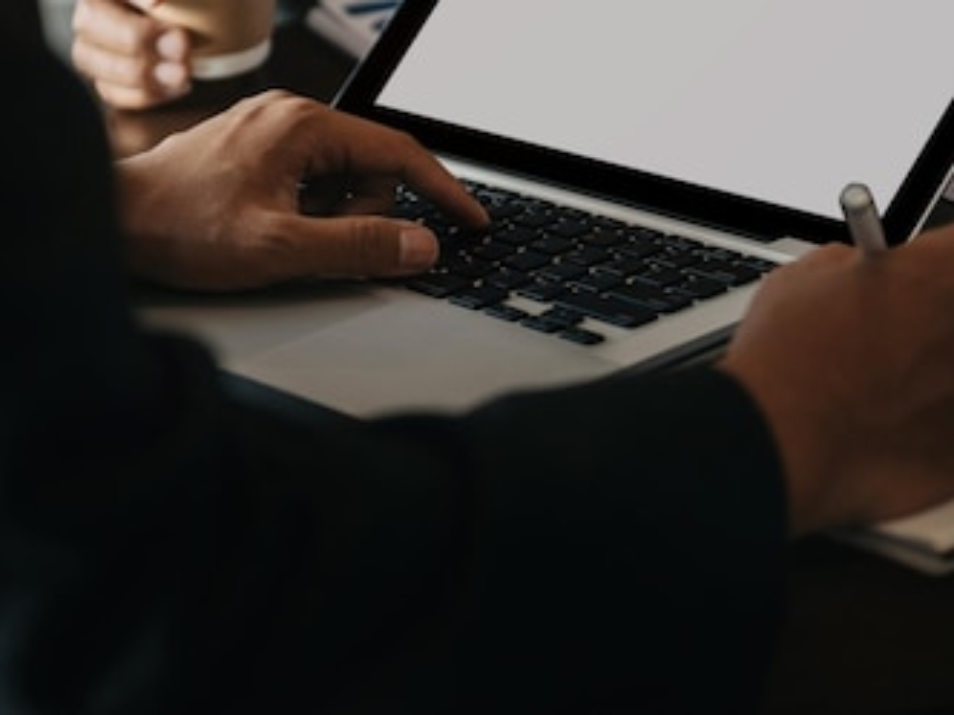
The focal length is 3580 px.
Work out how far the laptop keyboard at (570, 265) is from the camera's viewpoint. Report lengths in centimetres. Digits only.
148.7

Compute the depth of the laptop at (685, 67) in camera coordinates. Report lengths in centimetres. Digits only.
157.7

